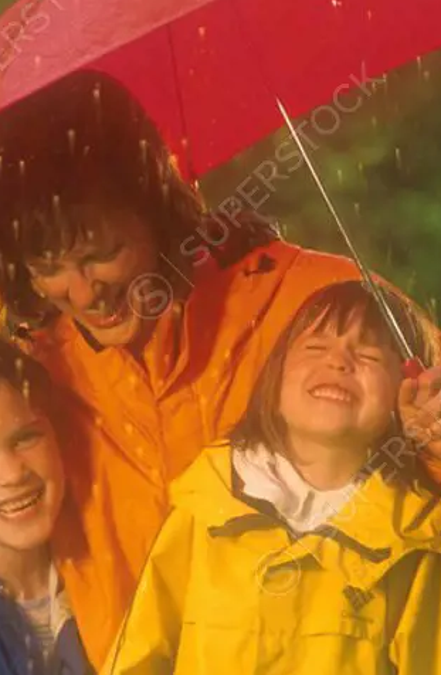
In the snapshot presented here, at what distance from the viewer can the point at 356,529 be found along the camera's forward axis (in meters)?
7.54

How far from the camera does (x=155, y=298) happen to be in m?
7.87

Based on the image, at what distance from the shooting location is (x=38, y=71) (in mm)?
7072

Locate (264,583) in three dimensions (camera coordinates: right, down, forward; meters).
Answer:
(0.08, 0.46, 7.53)

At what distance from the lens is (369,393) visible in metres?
7.62

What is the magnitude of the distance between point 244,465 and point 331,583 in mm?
330

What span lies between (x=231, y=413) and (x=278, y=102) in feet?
2.00

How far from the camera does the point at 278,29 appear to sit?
7.67 meters

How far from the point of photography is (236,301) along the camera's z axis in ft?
25.8

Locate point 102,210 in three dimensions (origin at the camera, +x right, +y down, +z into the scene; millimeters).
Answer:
(-232, -250, 7884)

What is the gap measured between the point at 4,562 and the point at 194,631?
469 mm

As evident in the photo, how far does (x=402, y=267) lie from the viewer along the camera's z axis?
820cm

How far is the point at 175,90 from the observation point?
7.81 metres

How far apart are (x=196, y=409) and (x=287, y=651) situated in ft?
1.88

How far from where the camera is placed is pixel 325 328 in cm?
769

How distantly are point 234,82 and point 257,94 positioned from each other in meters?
0.09

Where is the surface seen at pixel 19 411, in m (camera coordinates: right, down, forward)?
(-0.40, 0.15, 7.83)

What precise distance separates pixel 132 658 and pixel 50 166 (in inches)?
39.9
